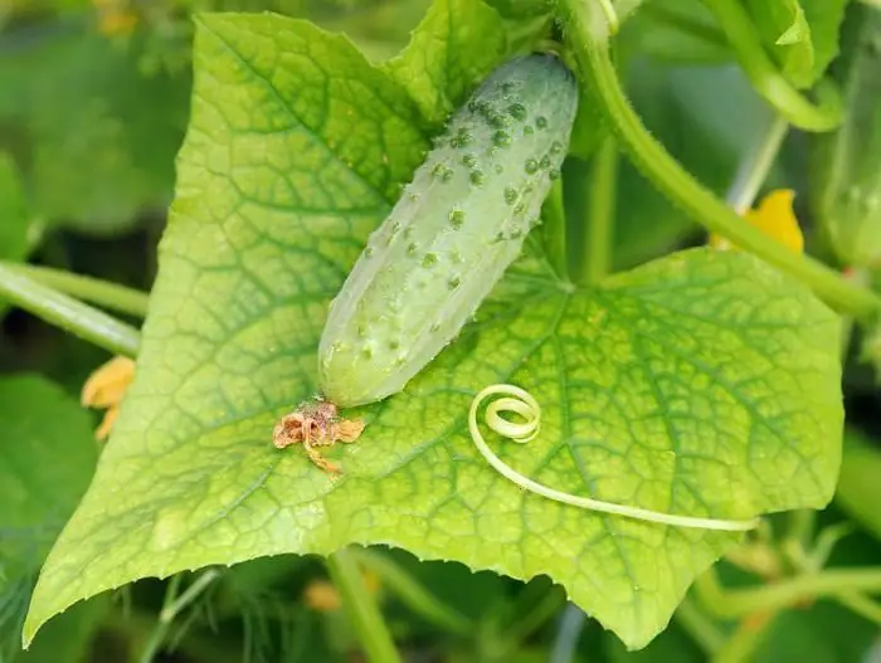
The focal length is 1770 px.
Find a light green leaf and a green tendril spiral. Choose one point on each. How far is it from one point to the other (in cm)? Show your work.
Light green leaf: at (417, 474), depth ≈ 38.2 cm
Green tendril spiral: at (531, 430), depth ≈ 39.0 cm
Gap across the image ≈ 2.7 cm
Depth gap = 39.0 - 38.2 = 0.8 cm
Straight-line distance = √(gap across the image² + depth gap²) = √(2.7² + 0.8²) = 2.8 cm
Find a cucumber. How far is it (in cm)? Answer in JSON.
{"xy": [449, 233], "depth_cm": 38.4}
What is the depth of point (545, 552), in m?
0.374
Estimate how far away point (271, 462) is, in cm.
37.9
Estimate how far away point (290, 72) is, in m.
0.417
